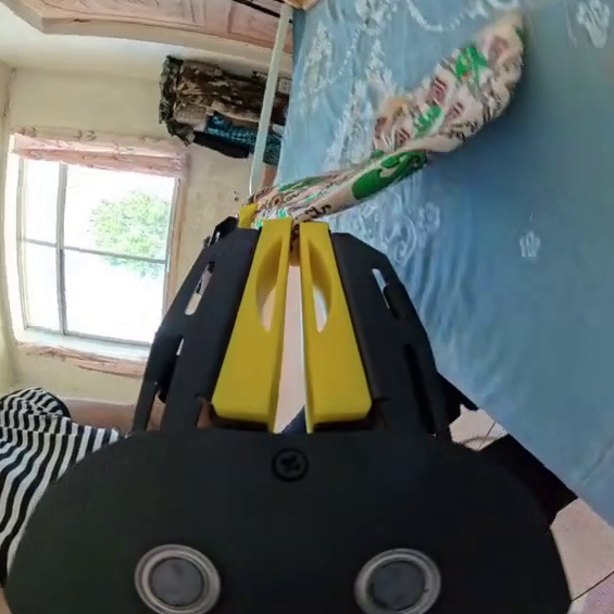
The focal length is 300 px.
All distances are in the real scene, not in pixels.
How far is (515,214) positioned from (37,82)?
3.984 metres

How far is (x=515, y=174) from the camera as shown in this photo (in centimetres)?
24.8

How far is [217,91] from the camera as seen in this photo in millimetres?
1792

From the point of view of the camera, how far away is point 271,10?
0.911 metres

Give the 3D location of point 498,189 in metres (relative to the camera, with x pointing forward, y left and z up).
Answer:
(0.270, -0.205, 0.112)

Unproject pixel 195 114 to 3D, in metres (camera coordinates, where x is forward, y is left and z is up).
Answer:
(1.886, 0.855, 1.418)

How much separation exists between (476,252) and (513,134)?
0.438 feet

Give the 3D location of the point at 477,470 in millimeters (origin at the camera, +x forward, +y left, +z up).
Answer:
(53, -34, -34)

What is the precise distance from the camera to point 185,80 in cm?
171.3

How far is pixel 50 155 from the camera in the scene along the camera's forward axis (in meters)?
2.235

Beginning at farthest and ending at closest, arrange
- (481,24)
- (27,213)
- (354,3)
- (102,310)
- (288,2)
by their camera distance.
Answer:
(102,310), (27,213), (288,2), (354,3), (481,24)

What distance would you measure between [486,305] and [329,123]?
1.940 feet

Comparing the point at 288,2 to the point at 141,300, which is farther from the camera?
the point at 141,300

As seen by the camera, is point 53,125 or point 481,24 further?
point 53,125

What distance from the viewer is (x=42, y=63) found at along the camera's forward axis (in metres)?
1.605

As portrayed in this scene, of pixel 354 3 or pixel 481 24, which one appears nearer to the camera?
pixel 481 24

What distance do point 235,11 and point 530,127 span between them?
179.1 cm

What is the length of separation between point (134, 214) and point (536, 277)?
365.9 centimetres

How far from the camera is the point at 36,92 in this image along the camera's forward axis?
1.827 m

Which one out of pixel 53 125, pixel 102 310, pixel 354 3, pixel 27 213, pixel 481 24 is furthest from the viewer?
pixel 102 310

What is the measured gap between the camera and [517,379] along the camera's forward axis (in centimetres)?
25.6

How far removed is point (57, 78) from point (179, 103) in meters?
1.762

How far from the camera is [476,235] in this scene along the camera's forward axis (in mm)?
304
